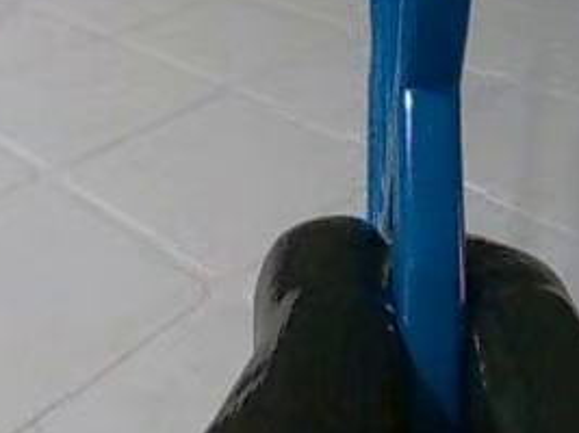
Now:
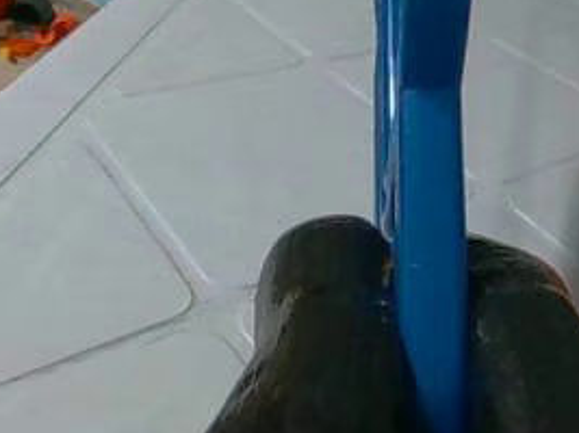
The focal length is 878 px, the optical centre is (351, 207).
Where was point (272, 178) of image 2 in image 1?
out of view
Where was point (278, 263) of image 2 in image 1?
on the gripper
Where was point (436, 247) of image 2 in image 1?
on the gripper
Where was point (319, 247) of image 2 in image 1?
on the gripper
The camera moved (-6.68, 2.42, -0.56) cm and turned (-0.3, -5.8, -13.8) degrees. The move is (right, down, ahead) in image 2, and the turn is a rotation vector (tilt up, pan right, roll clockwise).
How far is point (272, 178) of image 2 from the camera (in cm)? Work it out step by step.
Match in image 1: out of view, so can't triangulate
Estimated depth: about 29.1 cm
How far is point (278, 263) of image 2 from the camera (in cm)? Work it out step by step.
Match in image 1: it moves with the camera, so can't triangulate
Estimated depth: about 9.4 cm
